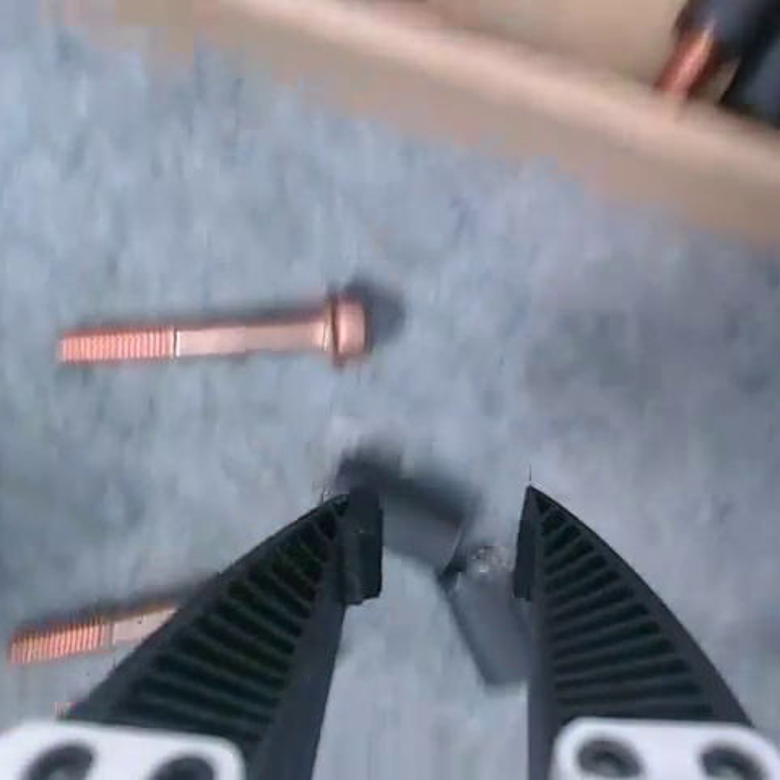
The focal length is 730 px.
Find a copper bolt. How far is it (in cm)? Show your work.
Pixel: (335, 329)
Edges: (78, 330), (368, 330)
Size in the image = 368 - 78 = 290 px
Physical size ≈ 6.9 cm
Distance = focal length · physical size / size in the image = 730 · 6.9 / 290 = 17.4 cm
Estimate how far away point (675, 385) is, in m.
0.19
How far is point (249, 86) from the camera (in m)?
0.17
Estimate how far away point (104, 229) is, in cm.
17.7
